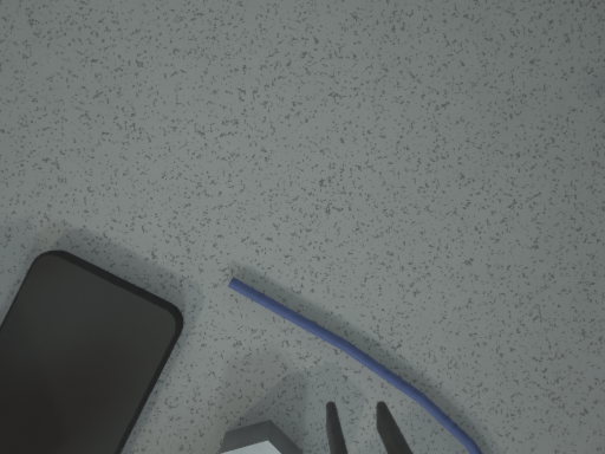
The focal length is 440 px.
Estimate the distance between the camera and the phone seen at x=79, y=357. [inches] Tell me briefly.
Around 7.9 in.
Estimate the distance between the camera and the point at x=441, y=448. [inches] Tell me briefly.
Around 8.4 in.
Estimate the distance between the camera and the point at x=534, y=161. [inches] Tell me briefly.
Around 8.4 in.
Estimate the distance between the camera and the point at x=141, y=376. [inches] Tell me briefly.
Around 7.9 in.
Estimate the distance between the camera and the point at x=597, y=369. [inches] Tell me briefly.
Around 8.5 in.
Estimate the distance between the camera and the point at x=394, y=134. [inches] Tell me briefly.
Around 8.3 in.
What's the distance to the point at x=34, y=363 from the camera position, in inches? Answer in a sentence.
It's about 7.9 in away.
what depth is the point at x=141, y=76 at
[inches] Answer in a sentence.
I'd estimate 8.2 in.
